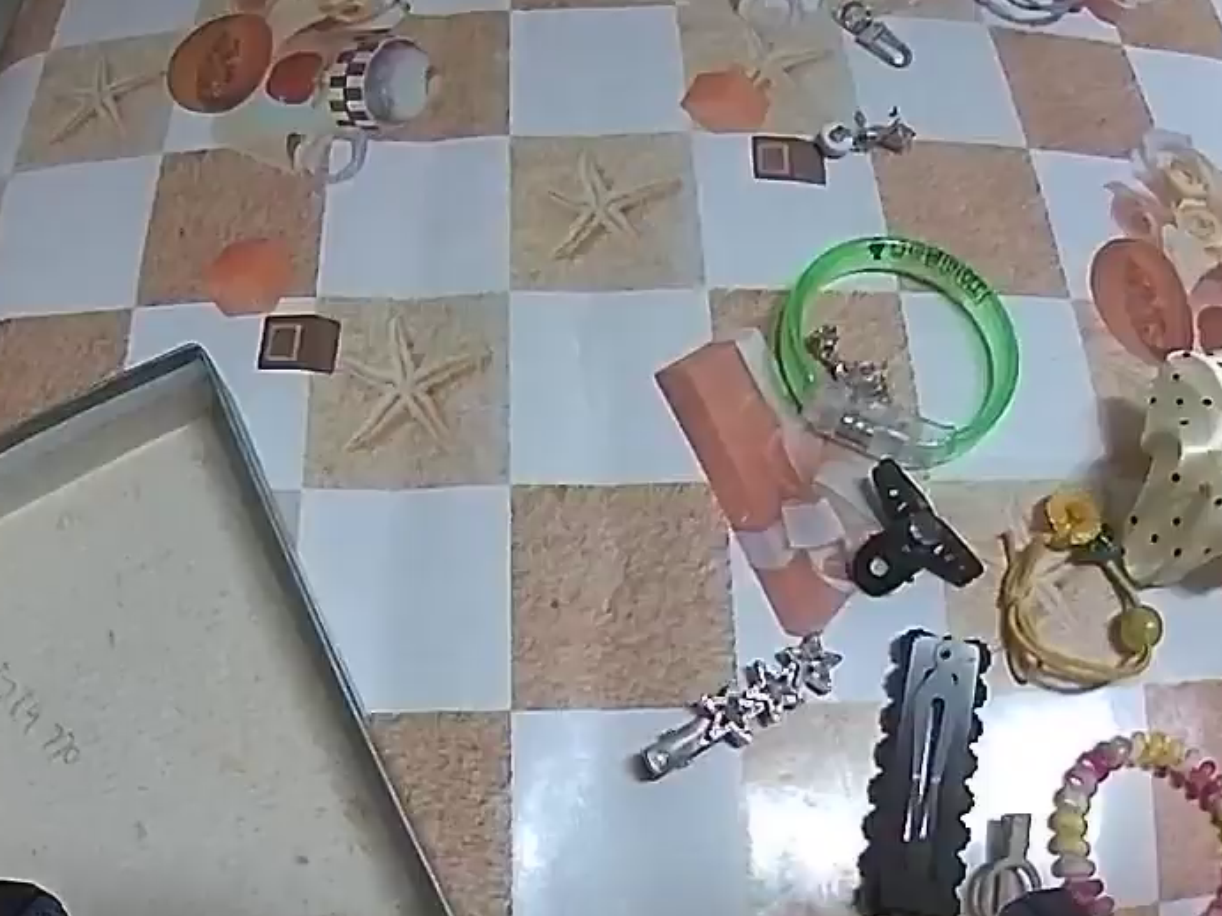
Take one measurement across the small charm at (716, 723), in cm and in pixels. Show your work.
Physical span ≈ 6.4 cm
Endpoints: (639, 774), (829, 651)
Apparent span = sqrt((829 - 639)^2 + (774 - 651)^2) = 226 px
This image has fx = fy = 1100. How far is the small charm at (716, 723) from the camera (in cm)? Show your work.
Distance = focal length * physical span / apparent span = 1100 * 6.4 / 226 = 31.2 cm
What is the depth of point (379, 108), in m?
0.364
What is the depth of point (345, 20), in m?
0.378
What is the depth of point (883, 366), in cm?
32.6
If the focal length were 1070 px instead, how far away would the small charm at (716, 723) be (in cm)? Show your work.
Distance = focal length * physical span / apparent span = 1070 * 6.4 / 226 = 30.3 cm
